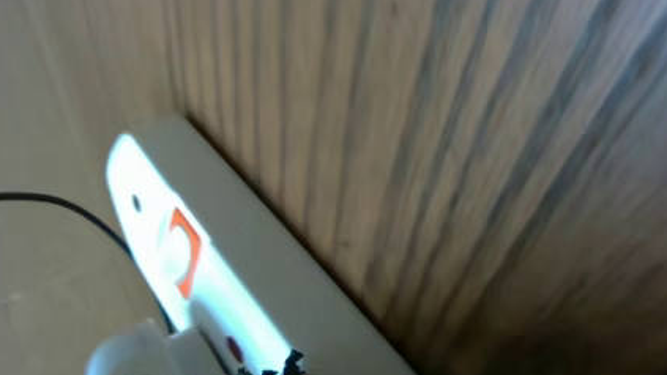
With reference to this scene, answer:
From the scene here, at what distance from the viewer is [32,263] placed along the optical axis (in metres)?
0.488

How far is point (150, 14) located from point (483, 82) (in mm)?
113

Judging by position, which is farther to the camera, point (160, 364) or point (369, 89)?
point (160, 364)

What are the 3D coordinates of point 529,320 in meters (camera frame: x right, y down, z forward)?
(0.027, 0.018, 0.072)

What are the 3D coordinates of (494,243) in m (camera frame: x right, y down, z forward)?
(0.022, 0.008, 0.072)

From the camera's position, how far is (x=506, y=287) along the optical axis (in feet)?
0.241

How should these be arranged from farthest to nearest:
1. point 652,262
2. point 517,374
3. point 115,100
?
point 115,100 → point 517,374 → point 652,262

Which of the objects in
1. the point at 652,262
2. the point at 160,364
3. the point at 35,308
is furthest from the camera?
the point at 35,308

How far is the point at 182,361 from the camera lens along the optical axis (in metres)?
0.112

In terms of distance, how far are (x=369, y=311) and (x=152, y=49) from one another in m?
0.104

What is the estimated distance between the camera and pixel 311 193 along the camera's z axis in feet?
0.355

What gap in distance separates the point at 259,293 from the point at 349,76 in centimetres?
5.1

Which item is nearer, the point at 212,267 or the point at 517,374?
the point at 517,374

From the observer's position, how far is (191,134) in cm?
14.5

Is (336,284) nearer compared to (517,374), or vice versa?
(517,374)

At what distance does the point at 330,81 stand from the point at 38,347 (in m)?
0.635

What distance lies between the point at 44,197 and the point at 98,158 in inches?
6.95

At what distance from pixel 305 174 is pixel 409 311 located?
3.4 centimetres

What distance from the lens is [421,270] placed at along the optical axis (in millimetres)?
88

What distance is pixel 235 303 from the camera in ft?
0.365

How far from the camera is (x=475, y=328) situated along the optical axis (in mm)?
82

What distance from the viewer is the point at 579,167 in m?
0.058

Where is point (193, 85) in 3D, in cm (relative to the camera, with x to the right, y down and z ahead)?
(-3.9, -2.8, 13.8)
